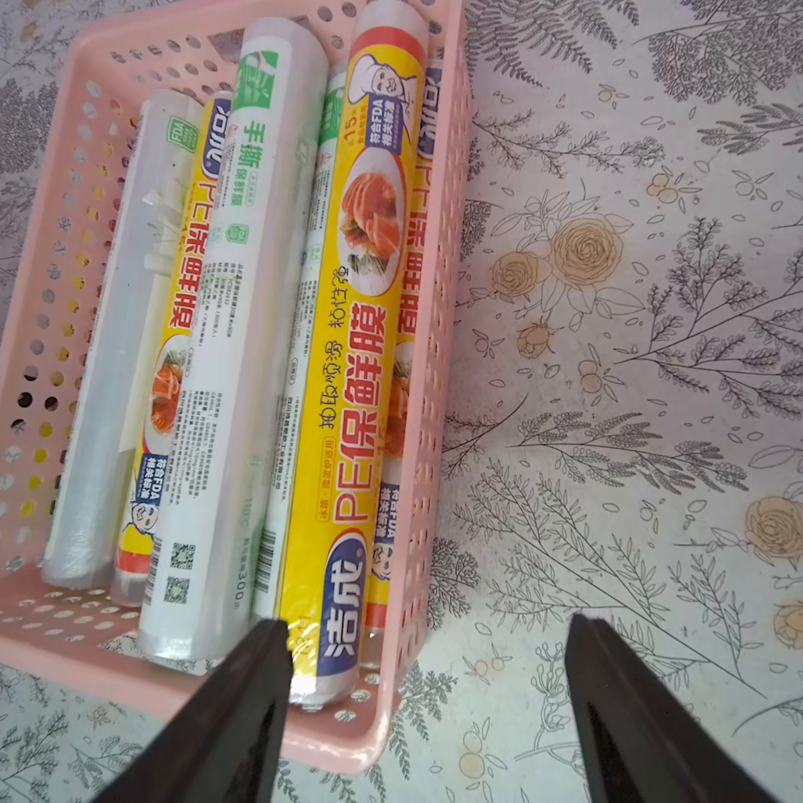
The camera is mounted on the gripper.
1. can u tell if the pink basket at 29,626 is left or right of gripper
Left for the pink basket at 29,626.
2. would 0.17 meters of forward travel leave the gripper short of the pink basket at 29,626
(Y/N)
N
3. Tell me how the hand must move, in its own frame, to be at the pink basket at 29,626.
It's 0.212 meters to the left, 0.121 meters down and 0.099 meters forward in the gripper's frame.
